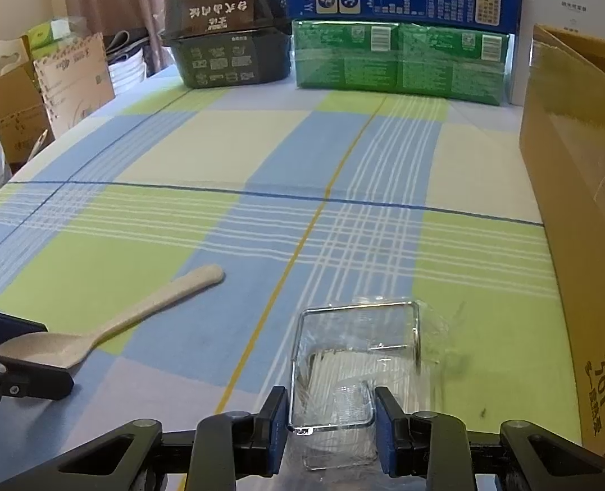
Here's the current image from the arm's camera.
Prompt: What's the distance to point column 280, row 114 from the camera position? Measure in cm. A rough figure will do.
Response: The camera is 47 cm from point column 280, row 114.

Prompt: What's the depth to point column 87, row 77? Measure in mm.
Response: 1165 mm.

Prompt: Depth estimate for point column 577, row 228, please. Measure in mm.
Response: Close to 195 mm.

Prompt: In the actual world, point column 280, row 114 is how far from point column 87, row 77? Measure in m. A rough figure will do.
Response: Estimated: 1.05 m.

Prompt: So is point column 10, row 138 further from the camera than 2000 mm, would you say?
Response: No.

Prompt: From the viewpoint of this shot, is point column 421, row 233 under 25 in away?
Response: Yes.

